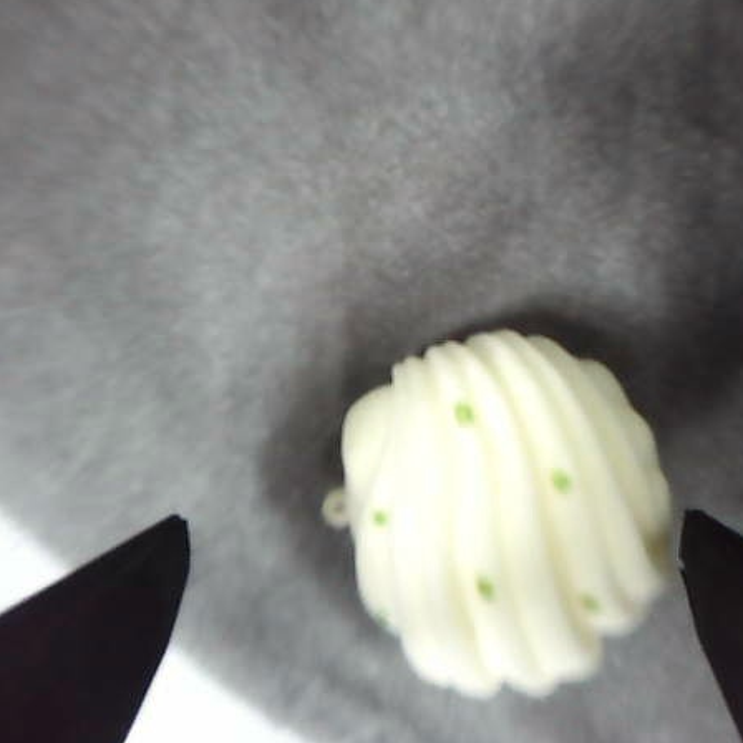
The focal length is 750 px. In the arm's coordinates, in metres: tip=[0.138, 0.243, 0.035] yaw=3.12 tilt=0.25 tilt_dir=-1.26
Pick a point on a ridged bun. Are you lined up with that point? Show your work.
Ridged bun: at (505, 503)
Where the gripper would land: (440, 538)
Gap right in the picture: about 0.010 m
Gap up in the picture: about 0.012 m
Picture right, in the arm's axes = (cos(yaw), sin(yaw)) = (cos(3.12), sin(3.12)) = (-1.000, 0.022)
Picture up, in the arm's axes = (-sin(yaw), cos(yaw)) = (-0.022, -1.000)
Move = gap right * picture right + gap up * picture up = 0.010 * (-1.000, 0.022) + 0.012 * (-0.022, -1.000) = (-0.010, -0.012) m
Target = tip + move = (0.138, 0.243) + (-0.010, -0.012) = (0.128, 0.231) m
Distance to move = sqrt((-0.010)^2 + (-0.012)^2) = 0.016 m
Lined up (within 0.02 m)? 0.016 < 0.02, so yes
